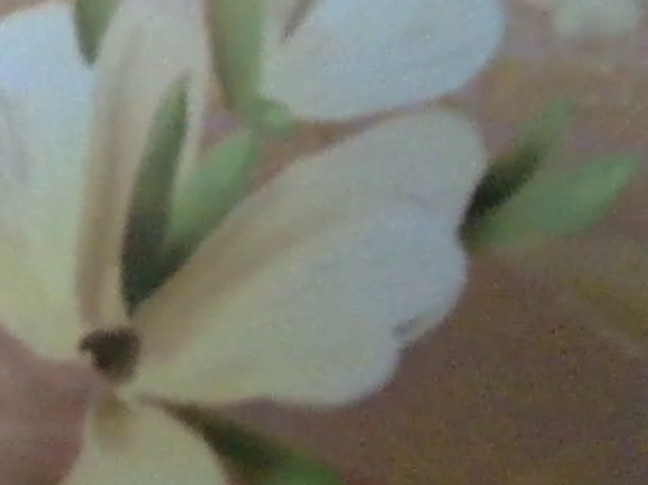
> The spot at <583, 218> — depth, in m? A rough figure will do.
0.12 m
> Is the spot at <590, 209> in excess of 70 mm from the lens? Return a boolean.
true
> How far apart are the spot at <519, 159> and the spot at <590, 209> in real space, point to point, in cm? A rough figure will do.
1 cm
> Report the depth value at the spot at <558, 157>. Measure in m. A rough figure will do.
0.12 m
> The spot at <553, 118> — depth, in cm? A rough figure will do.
12 cm
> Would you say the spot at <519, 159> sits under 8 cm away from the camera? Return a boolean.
false
